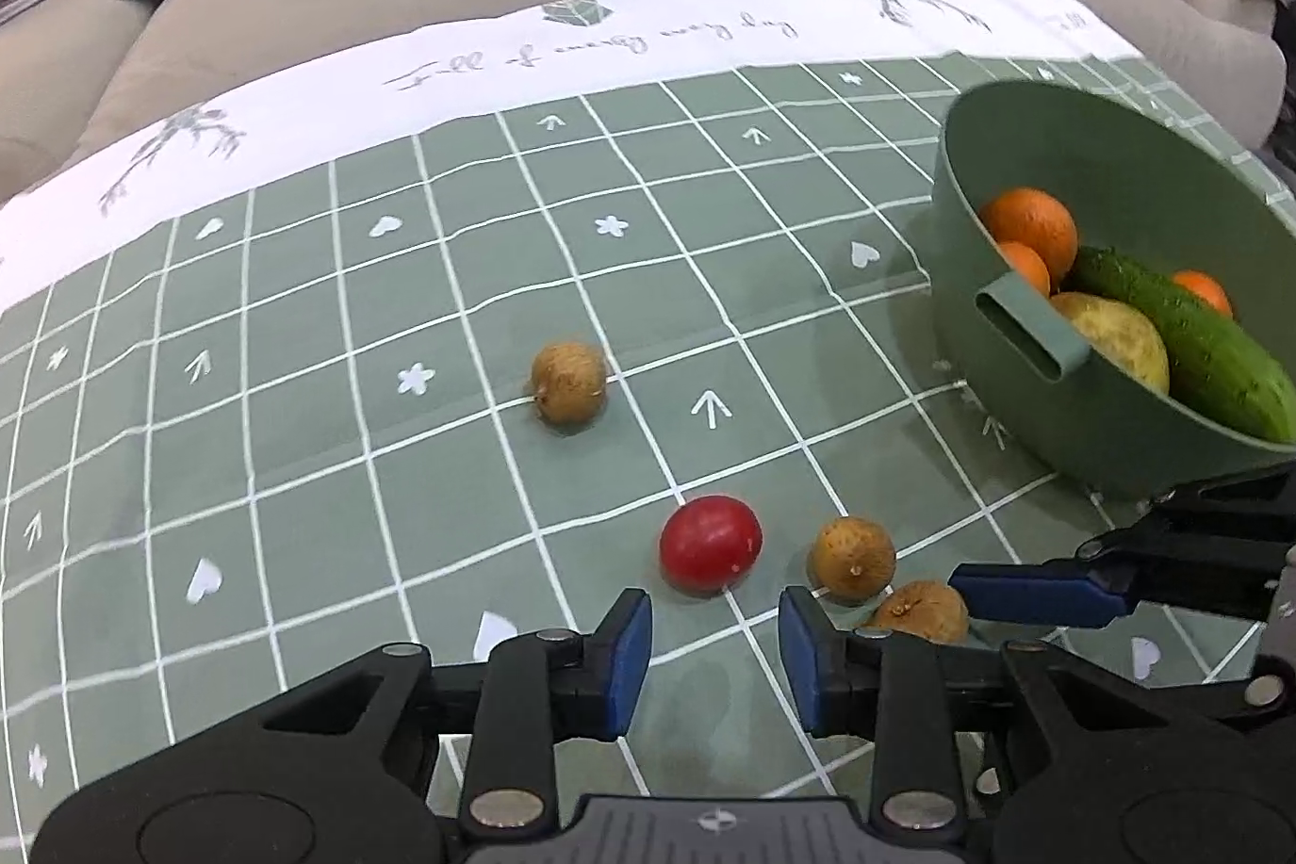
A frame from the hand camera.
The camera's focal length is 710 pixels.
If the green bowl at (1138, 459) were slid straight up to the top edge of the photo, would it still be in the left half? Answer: no
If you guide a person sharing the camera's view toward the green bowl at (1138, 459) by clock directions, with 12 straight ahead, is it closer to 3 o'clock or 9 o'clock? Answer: 3 o'clock
